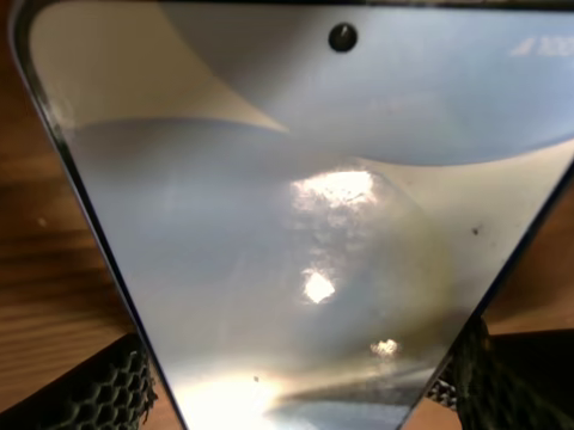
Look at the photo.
**Question:** Distance from camera to the spot at pixel (408, 243): does it exceed 3.3 centimetres?
**Answer:** Yep

**Question:** please estimate depth for the spot at pixel (341, 194)
Give it in cm.
**Answer:** 6.6

**Question:** How far does the camera sit from the spot at pixel (157, 186), in cm?
**Answer:** 6.4

**Question:** What is the depth value of the spot at pixel (129, 301), in cm?
**Answer:** 8.0

**Question:** Which one's nearer, the spot at pixel (42, 380) or the spot at pixel (56, 235)?
**Answer:** spot at pixel (56, 235)

**Question:** Kindly provide the distance between the spot at pixel (129, 301) and the spot at pixel (341, 194). Give it in cm.
**Answer:** 4.9

**Question:** Please estimate how far the spot at pixel (42, 380) lies from the spot at pixel (408, 243). Give it in cm.
**Answer:** 10.2

**Question:** Need depth of the spot at pixel (439, 244) from the camera. Give it in cm.
**Answer:** 7.4

